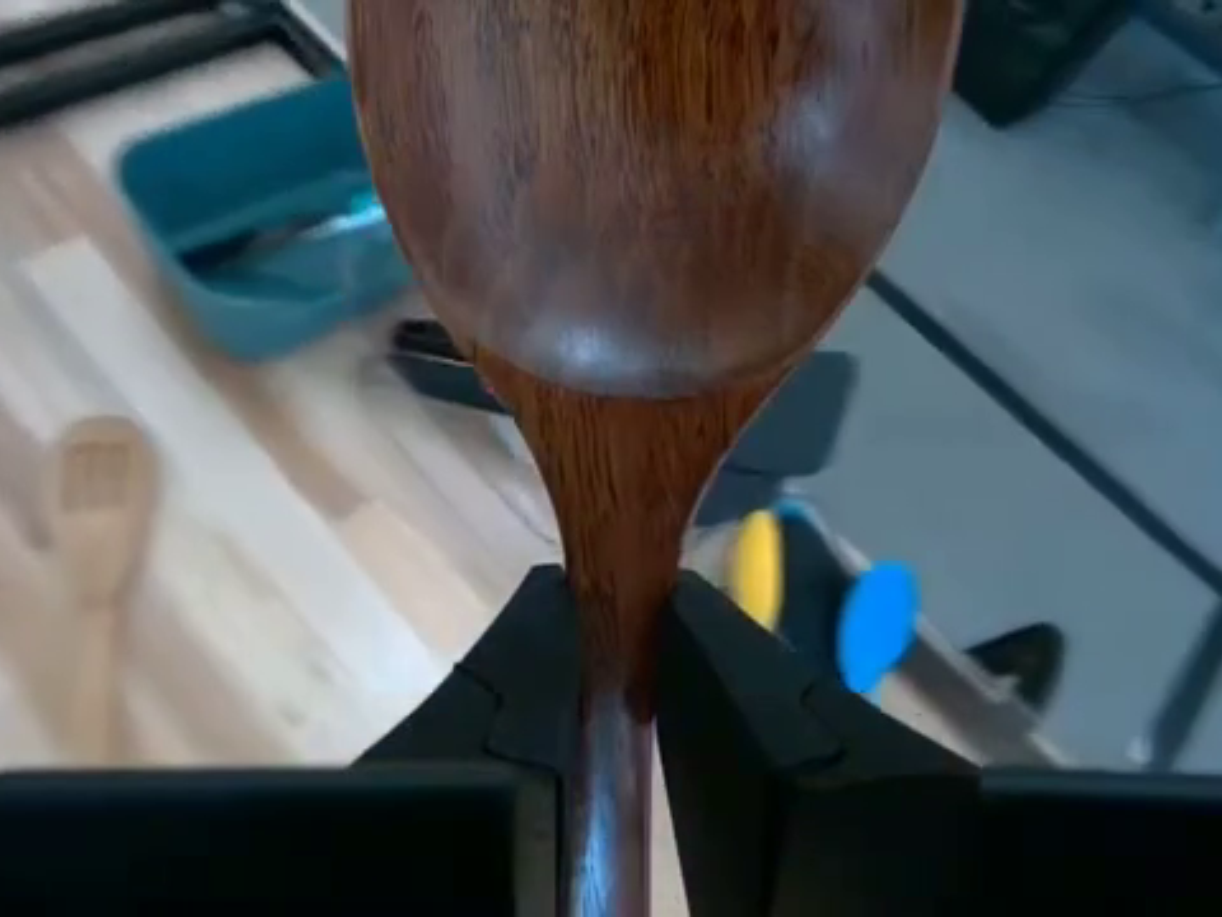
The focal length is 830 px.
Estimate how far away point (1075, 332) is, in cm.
205.6
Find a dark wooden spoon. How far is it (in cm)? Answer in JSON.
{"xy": [650, 154], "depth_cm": 7.6}
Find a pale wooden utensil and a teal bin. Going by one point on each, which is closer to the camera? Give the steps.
Pale wooden utensil: at (103, 462), depth ≈ 47.9 cm
Teal bin: at (248, 192), depth ≈ 56.5 cm
Compare the depths: 47.9 < 56.5
Closer to the camera: pale wooden utensil
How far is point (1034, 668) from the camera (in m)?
0.519
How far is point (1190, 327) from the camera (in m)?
2.174
